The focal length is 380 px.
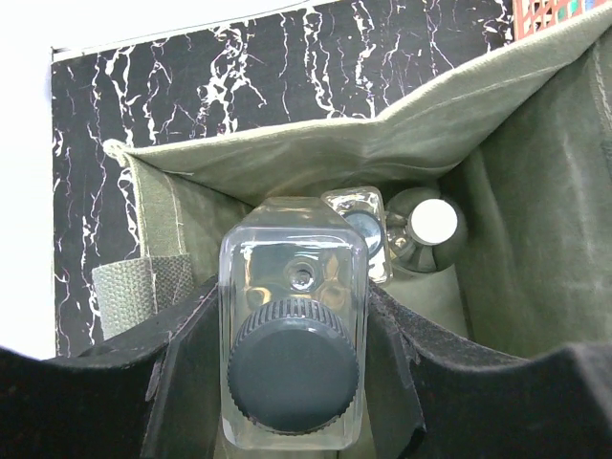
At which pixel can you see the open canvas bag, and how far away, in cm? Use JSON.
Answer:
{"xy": [497, 124], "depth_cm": 20.3}

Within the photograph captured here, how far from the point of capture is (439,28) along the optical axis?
1.438ft

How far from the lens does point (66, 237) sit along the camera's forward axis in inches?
19.44

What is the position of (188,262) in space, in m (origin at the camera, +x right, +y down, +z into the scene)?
(-0.049, 0.013, 0.166)

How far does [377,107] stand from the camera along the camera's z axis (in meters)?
0.44

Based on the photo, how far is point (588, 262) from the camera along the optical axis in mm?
166

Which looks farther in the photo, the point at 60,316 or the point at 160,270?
the point at 60,316

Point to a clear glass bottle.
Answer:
(292, 277)

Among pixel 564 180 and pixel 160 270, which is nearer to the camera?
pixel 160 270

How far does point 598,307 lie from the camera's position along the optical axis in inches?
6.49

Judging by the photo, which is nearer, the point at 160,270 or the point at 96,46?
the point at 160,270

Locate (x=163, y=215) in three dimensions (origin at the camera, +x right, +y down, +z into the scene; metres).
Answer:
(-0.058, -0.007, 0.159)

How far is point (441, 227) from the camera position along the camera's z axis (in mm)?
252

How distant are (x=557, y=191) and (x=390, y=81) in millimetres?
306

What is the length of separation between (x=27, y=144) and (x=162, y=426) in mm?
565

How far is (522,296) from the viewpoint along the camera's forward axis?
239 millimetres

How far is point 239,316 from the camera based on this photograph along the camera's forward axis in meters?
0.11

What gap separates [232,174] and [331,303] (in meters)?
0.10

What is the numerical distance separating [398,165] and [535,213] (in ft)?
0.28
